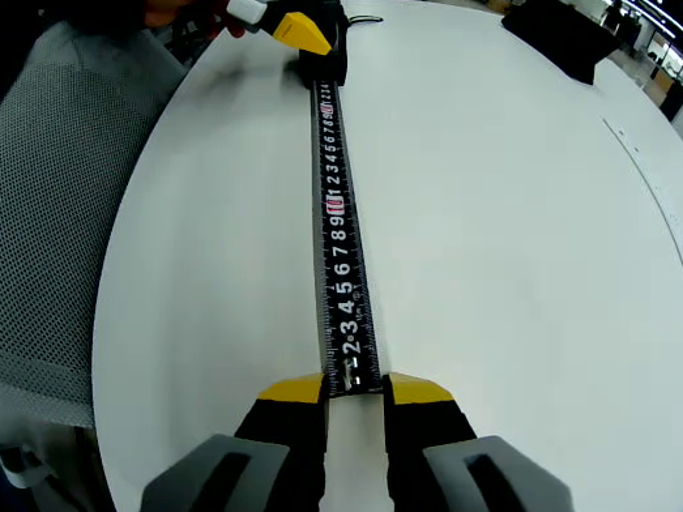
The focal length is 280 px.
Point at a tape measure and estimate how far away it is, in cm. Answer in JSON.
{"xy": [344, 306], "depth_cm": 13.2}
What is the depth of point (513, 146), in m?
0.198
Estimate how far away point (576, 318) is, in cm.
13.2
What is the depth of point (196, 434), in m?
0.111
